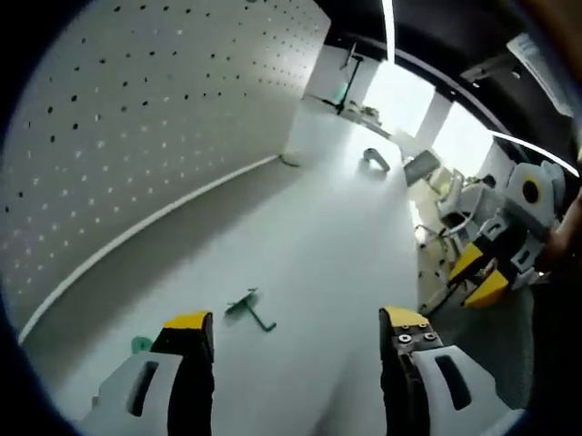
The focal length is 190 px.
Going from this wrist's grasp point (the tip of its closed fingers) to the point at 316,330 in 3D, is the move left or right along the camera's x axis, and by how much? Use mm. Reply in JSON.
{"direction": "right", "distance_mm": 25}

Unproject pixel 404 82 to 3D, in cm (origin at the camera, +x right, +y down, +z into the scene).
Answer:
(298.4, -379.0, 356.4)

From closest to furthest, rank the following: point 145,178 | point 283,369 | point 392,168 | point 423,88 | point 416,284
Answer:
point 283,369, point 145,178, point 416,284, point 392,168, point 423,88

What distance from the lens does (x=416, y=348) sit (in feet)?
0.190

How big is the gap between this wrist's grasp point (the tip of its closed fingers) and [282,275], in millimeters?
96

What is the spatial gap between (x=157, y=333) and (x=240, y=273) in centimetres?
11.4

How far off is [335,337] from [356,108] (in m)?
3.987

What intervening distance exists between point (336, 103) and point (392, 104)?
3.602 meters

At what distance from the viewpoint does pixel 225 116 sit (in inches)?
9.06

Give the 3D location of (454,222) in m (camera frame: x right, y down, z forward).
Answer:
(1.679, 0.011, 1.513)

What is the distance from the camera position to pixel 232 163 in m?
0.310

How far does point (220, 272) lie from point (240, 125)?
220 millimetres

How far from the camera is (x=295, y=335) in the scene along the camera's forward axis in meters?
0.169

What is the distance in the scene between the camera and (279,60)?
23.4 centimetres

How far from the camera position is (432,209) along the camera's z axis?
291.4cm

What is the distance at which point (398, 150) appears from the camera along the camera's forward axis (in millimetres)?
1325

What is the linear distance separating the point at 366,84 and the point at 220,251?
563.1 cm

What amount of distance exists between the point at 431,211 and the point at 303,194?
11.335ft

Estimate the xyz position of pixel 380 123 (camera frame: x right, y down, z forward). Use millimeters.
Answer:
(1581, -1809, 2950)

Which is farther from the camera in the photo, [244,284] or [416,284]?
[416,284]

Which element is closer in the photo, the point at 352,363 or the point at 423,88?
the point at 352,363

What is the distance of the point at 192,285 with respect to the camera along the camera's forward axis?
173 mm

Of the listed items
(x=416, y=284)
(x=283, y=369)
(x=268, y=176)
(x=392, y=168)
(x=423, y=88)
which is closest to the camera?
(x=283, y=369)

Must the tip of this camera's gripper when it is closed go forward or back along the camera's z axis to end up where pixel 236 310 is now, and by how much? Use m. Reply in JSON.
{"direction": "forward", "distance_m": 0.047}

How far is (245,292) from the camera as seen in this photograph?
0.189 metres

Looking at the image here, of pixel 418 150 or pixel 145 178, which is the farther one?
pixel 418 150

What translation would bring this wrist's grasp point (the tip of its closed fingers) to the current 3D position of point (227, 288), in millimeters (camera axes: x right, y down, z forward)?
(-67, 19, 61)
